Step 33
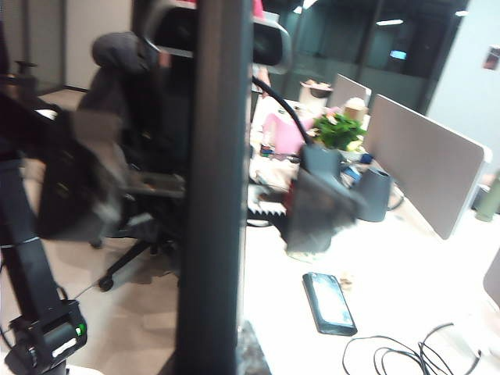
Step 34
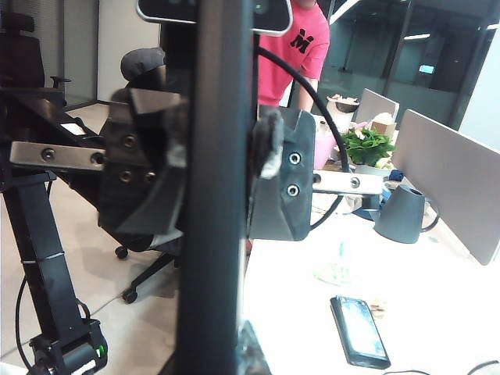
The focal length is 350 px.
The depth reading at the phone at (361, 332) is 72.7 cm.
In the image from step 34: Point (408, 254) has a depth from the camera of 112.6 cm.
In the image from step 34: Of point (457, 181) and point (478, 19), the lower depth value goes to point (457, 181).
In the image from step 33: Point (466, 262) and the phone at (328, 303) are 60.7 cm apart.
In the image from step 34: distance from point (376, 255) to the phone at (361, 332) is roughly 39.4 cm
